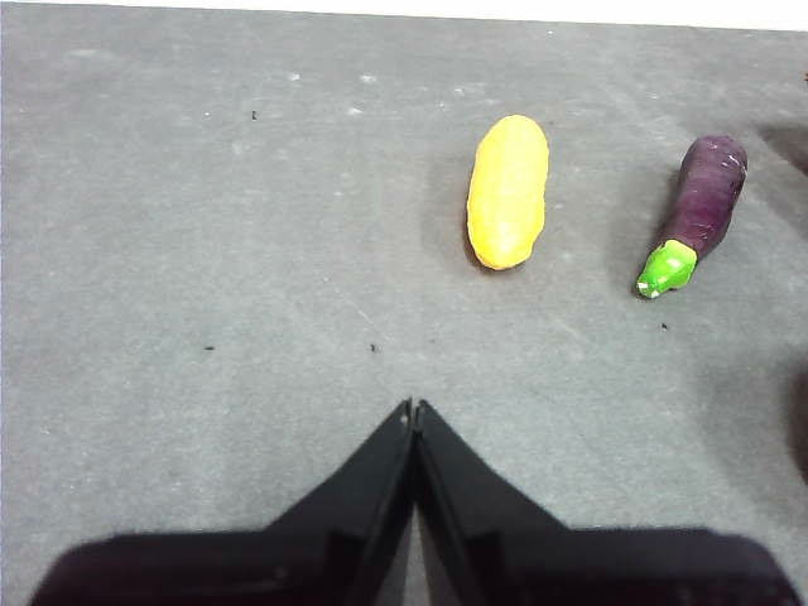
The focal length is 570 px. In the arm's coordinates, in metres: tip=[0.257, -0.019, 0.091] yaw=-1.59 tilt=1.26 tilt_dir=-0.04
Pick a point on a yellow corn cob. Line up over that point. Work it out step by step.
Yellow corn cob: pixel (511, 160)
Spot straight below the gripper: (395, 589)
Offset right in the image ≈ 0.058 m
Offset up in the image ≈ 0.214 m
Image right, in the arm's axes = (cos(yaw), sin(yaw)) = (cos(-1.59), sin(-1.59)) = (-0.019, -1.000)
Image up, in the arm's axes = (-sin(yaw), cos(yaw)) = (1.000, -0.019)
Move = offset right × image right + offset up × image up = 0.058 × (-0.019, -1.000) + 0.214 × (1.000, -0.019) = (0.213, -0.062) m
New position = tip + move = (0.257, -0.019) + (0.213, -0.062) = (0.470, -0.081) m
Distance to move = √(0.213² + (-0.062)²) = 0.222 m
Already lined up (within 0.02 m)? 0.222 ≥ 0.02, so no
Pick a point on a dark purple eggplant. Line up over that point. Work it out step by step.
Dark purple eggplant: pixel (713, 164)
Spot straight below the gripper: (395, 589)
Offset right in the image ≈ 0.182 m
Offset up in the image ≈ 0.232 m
Image right, in the arm's axes = (cos(yaw), sin(yaw)) = (cos(-1.59), sin(-1.59)) = (-0.019, -1.000)
Image up, in the arm's axes = (-sin(yaw), cos(yaw)) = (1.000, -0.019)
Move = offset right × image right + offset up × image up = 0.182 × (-0.019, -1.000) + 0.232 × (1.000, -0.019) = (0.229, -0.186) m
New position = tip + move = (0.257, -0.019) + (0.229, -0.186) = (0.486, -0.205) m
Distance to move = √(0.229² + (-0.186)²) = 0.295 m
Already lined up (within 0.02 m)? 0.295 ≥ 0.02, so no
